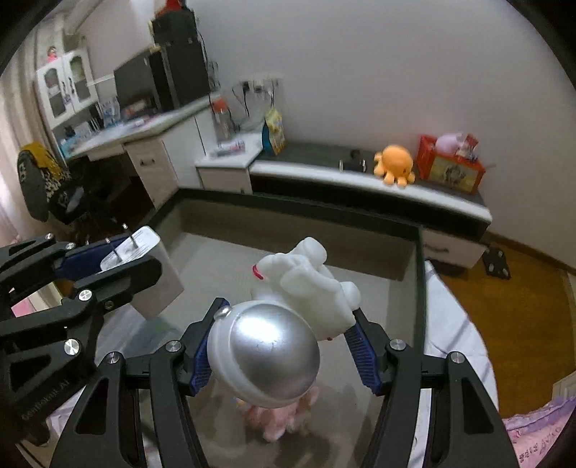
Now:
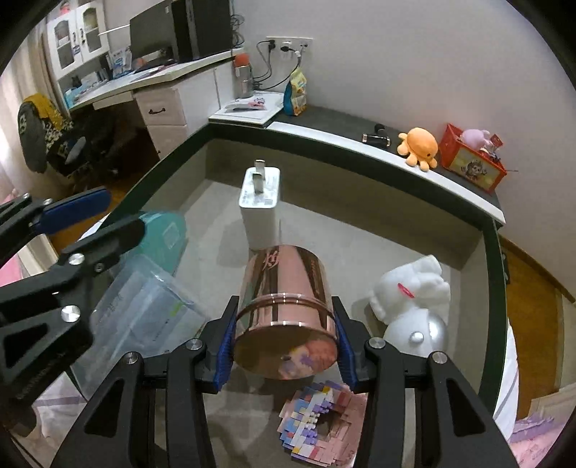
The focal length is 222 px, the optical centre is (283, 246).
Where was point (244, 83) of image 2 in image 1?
[225, 127]
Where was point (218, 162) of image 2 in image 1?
[191, 217]
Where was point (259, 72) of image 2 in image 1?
[237, 115]
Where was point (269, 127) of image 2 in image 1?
[252, 169]
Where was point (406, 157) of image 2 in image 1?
[383, 177]
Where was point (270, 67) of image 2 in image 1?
[247, 109]
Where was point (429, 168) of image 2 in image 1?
[407, 184]
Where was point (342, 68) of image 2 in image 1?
[313, 100]
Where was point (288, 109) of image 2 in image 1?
[268, 149]
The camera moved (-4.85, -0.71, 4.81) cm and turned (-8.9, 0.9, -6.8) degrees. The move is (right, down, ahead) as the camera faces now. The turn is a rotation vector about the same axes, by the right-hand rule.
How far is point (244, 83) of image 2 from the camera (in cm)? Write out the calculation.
In image 1: (225, 127)
Lens distortion: too large to triangulate
Depth ≈ 89.9 cm
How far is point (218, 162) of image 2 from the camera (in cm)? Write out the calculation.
In image 1: (191, 217)
Lens distortion: too large to triangulate
Depth ≈ 20.0 cm
